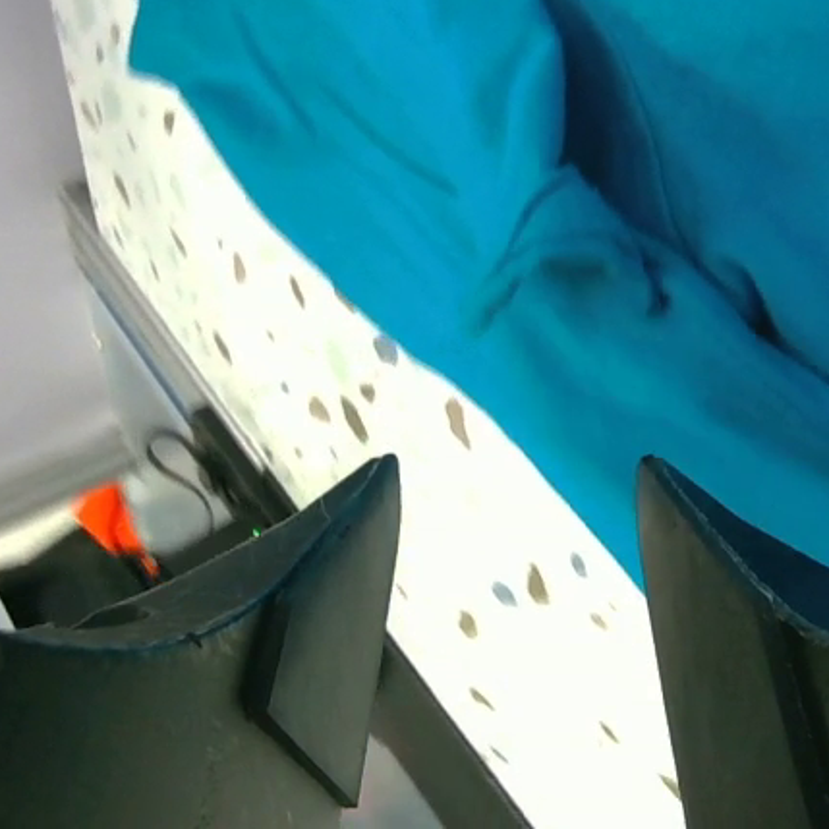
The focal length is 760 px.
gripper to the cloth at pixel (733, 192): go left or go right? Looks like right.
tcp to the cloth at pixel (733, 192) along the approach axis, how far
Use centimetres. Approx. 3.4 cm.
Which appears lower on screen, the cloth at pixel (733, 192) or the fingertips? The fingertips are lower in the camera image.
